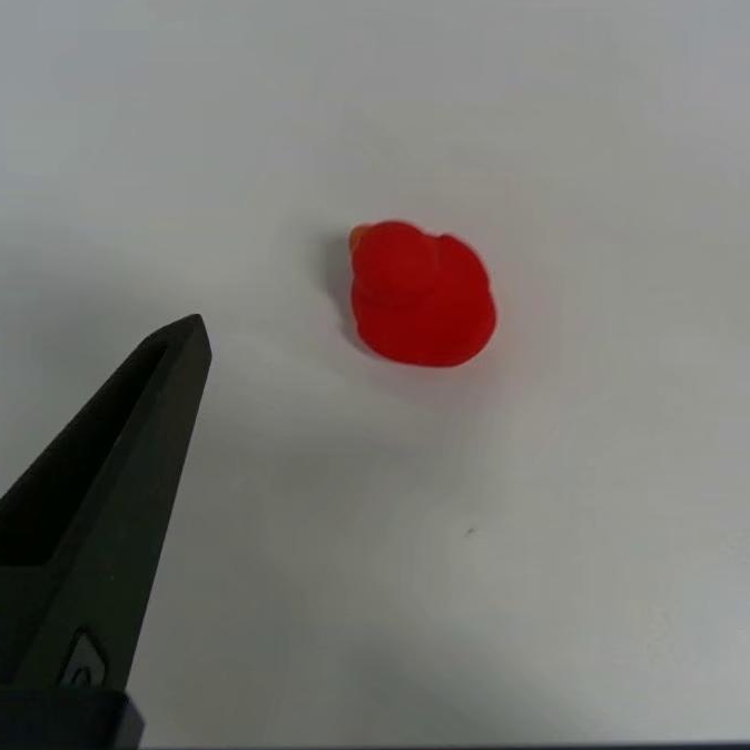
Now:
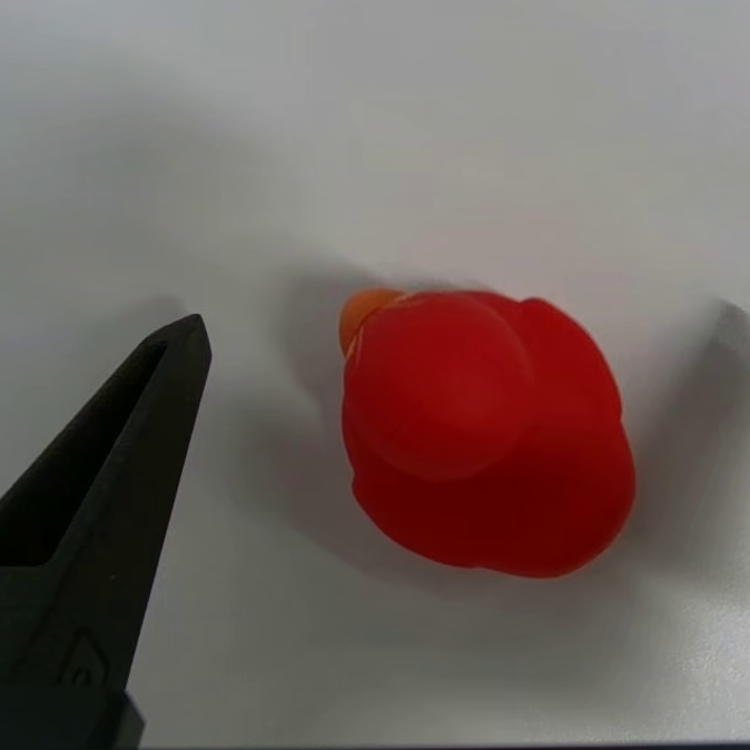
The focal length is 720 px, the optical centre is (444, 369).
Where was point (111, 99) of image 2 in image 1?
[226, 156]
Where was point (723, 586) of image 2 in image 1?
[560, 392]
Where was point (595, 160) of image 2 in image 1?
[487, 178]
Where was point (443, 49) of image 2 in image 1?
[405, 124]
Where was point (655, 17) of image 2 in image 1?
[518, 103]
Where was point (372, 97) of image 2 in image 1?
[367, 150]
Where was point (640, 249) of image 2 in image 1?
[512, 222]
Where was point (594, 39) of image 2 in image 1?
[486, 116]
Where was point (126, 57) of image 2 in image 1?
[234, 134]
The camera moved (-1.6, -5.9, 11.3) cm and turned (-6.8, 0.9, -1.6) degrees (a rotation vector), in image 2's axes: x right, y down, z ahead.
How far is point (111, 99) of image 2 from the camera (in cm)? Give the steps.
In image 1: (226, 156)
Lens distortion: small
With the camera's turn undone = (226, 156) rotated by (6.8, -0.9, 1.6) degrees = (211, 51)
Disparity in x = 211 - 111 = 100 px
Pixels from centre = 211 - 444 = -233 px
Depth = (focal length × move right - pixels from centre × move ahead) / disparity = (720 × (-1.6) - (-233) × 11.3) / 100 = (-1152 - (-2632.9)) / 100 = 1480.9 / 100 = 14.8 cm
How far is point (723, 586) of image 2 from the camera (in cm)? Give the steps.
In image 1: (560, 392)
Lens distortion: small
With the camera's turn undone = (560, 392) rotated by (6.8, -0.9, 1.6) degrees = (549, 310)
Disparity in y = 310 - 586 = -276 px
Pixels from centre = 310 - 369 = -59 px
Depth = (focal length × move down - pixels from centre × move ahead) / disparity = (720 × (-5.9) - (-59) × 11.3) / (-276) = (-4248 - (-666.7)) / (-276) = -3581.3 / (-276) = 13.0 cm
